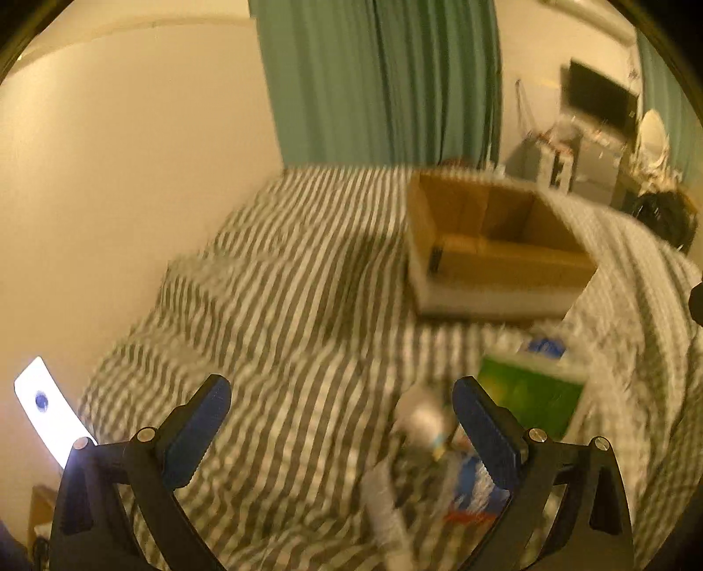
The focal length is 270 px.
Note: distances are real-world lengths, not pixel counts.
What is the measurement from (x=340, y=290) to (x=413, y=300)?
0.100 m

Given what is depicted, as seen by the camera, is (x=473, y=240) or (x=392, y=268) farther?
(x=473, y=240)

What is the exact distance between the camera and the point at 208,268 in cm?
38.0

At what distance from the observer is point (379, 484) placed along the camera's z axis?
194mm

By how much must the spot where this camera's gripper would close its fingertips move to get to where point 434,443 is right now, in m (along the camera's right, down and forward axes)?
(0.072, 0.076, 0.047)

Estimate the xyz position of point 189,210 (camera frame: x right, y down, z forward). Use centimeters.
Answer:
(-27.9, -16.4, 42.2)

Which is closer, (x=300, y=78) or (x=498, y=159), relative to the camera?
(x=300, y=78)

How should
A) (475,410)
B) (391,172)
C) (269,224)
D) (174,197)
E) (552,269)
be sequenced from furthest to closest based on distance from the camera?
(391,172) > (269,224) > (174,197) > (552,269) > (475,410)

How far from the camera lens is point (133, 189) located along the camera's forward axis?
30.2cm

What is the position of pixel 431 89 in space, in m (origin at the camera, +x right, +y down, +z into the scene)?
(0.714, -1.663, 1.575)

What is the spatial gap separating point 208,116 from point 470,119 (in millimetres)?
2123

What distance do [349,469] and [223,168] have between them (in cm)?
57.0

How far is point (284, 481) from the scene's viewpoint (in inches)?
8.71

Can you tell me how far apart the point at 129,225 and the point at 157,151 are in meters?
0.136

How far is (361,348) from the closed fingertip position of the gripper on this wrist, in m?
0.184

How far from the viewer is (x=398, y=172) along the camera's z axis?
62.4 centimetres

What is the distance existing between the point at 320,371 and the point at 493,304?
0.651ft

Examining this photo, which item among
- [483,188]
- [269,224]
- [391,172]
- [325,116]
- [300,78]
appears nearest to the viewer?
[483,188]

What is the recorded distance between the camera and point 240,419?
261 mm

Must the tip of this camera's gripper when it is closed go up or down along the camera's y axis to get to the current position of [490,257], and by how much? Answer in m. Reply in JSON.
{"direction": "up", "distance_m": 0.072}

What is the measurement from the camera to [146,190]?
0.326 metres

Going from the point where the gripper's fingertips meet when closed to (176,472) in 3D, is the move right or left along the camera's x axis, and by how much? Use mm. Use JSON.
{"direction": "left", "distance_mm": 48}

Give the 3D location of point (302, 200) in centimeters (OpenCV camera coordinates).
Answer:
(-8.3, -21.2, 54.4)

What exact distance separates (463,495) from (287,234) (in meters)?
0.441

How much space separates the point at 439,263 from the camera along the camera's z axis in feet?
0.740

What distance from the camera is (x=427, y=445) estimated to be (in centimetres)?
18.1

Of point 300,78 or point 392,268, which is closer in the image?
point 392,268
